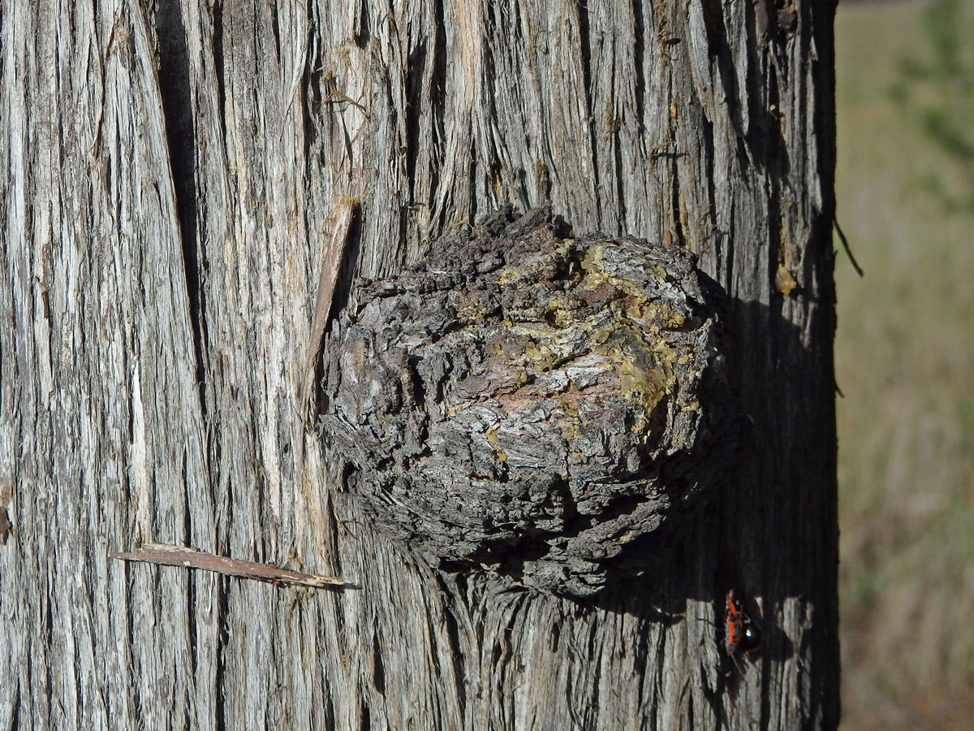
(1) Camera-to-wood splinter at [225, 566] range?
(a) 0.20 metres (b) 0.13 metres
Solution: a
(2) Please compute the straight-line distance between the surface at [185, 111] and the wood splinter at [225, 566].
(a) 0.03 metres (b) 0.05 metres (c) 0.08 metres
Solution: c
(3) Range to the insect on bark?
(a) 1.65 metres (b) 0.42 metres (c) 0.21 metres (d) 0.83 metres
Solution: c
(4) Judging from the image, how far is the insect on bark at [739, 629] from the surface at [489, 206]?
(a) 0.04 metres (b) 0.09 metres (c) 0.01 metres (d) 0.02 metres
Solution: b
